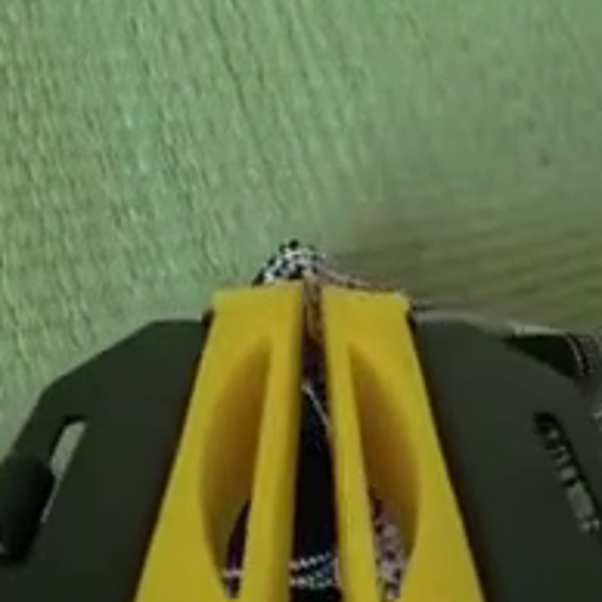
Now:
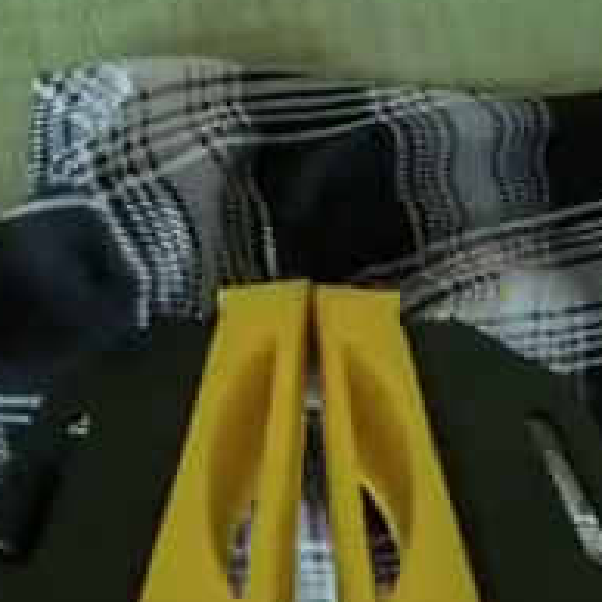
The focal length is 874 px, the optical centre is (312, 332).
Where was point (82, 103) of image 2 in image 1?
hidden
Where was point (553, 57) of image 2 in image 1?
[556, 312]
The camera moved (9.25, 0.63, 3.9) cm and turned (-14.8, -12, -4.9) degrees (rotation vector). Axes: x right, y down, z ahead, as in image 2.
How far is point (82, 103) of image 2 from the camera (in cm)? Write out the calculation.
In image 1: hidden, so can't triangulate
Depth ≈ 20.6 cm
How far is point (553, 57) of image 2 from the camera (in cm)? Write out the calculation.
In image 1: (556, 312)
Lens distortion: too large to triangulate
Depth ≈ 26.3 cm
